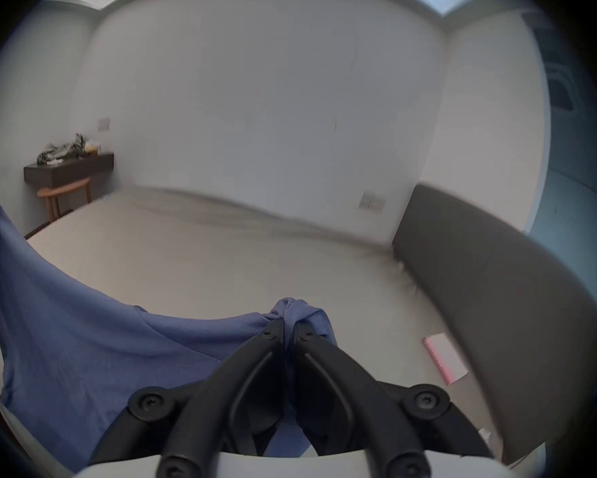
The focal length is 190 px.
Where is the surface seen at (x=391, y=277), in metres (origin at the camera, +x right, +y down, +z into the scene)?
(0.475, 0.193, 0.908)

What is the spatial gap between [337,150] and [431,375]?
3.878 ft

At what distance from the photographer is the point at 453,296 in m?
0.659

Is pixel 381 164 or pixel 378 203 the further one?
pixel 378 203

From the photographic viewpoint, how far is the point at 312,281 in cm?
71.1

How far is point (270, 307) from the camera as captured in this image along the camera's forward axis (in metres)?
0.541

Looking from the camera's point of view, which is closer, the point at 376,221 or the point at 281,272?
the point at 281,272

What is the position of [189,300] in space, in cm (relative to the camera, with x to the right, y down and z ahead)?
(-30.2, 17.2, 46.4)

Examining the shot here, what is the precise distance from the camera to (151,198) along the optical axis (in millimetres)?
944

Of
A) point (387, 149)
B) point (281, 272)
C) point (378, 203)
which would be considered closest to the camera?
point (281, 272)

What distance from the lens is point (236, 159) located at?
1090 mm

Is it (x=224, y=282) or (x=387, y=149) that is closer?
(x=224, y=282)

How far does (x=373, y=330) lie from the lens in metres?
0.554

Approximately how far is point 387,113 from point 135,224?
152.8 centimetres

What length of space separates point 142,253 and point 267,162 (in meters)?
0.851

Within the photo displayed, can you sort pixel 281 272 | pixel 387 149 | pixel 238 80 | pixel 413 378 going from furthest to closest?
pixel 387 149 > pixel 238 80 > pixel 281 272 > pixel 413 378

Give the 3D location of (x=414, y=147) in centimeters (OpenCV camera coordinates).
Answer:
(78.9, -61.5, 106.3)

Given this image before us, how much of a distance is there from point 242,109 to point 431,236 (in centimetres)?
129.7

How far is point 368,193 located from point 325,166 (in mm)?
338

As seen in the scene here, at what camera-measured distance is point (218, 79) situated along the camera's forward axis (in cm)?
84.6

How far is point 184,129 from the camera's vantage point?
972 millimetres

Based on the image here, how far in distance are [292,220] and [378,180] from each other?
62.5 cm

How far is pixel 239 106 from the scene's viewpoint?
0.943 m
